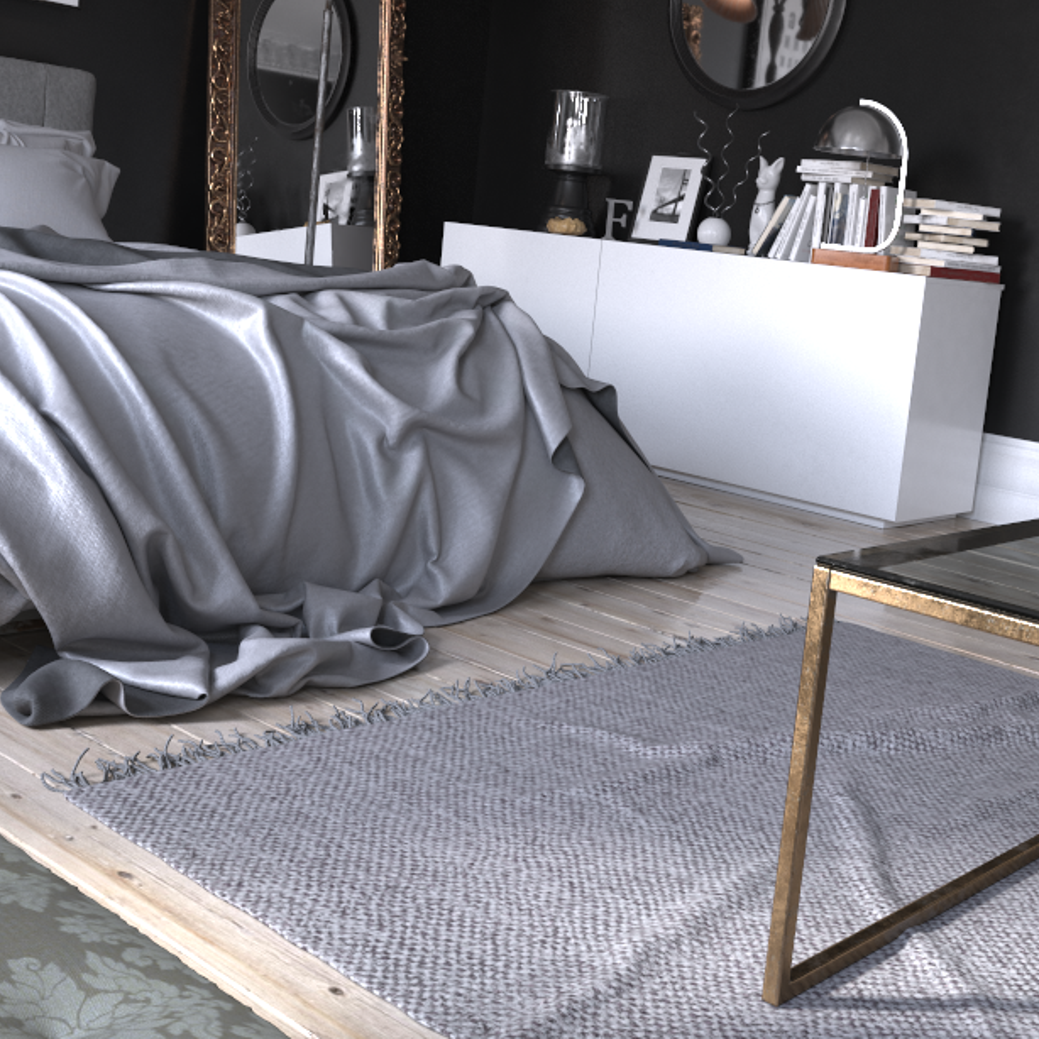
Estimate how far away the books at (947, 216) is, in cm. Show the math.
Edges: (920, 217), (984, 217)
Real span ≈ 23.0 cm
Span in the image = 984 - 920 = 64 px
Focal length ≈ 1500 px
Depth = focal length · real span / span in the image = 1500 · 23.0 / 64 = 539.1 cm
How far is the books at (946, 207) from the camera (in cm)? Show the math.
Edges: (903, 204), (1000, 213)
Real span ≈ 35.1 cm
Span in the image = √((1000 - 903)² + (213 - 204)²) = 97 px
Depth = focal length · real span / span in the image = 1500 · 35.1 / 97 = 542.8 cm
